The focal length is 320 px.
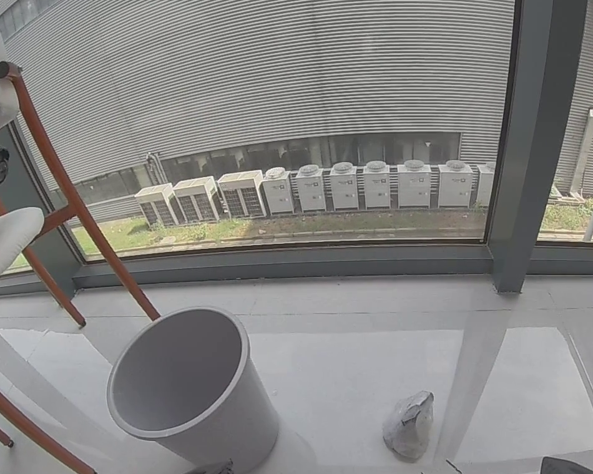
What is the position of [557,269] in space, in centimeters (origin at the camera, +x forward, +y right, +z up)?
(69.8, 70.4, -5.9)

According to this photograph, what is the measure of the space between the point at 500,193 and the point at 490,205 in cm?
6.2

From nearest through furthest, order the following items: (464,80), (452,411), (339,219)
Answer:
(452,411) < (464,80) < (339,219)

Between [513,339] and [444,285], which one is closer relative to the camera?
[513,339]

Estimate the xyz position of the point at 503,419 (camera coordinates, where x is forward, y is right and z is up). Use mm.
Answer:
(439, 365, -324)

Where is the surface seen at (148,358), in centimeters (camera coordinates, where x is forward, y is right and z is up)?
(50.5, -25.0, -18.6)

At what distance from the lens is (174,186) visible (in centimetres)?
93.4

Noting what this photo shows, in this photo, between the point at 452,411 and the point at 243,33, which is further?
the point at 243,33

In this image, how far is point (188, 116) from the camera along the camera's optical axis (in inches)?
32.45

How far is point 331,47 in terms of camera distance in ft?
2.214

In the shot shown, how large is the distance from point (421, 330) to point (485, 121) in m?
0.512

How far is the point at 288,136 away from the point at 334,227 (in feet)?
0.878

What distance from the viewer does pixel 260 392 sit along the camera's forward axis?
473mm

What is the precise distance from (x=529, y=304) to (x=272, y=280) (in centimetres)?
69.4

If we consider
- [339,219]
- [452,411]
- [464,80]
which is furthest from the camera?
[339,219]

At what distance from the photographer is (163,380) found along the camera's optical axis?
1.698ft

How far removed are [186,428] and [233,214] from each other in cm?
65.3

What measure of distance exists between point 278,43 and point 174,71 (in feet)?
0.860

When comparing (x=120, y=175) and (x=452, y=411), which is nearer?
(x=452, y=411)

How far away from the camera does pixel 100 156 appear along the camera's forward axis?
3.084 feet

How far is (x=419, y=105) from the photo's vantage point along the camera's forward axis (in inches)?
27.03

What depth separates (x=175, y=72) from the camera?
30.58 inches

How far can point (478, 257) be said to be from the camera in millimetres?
758
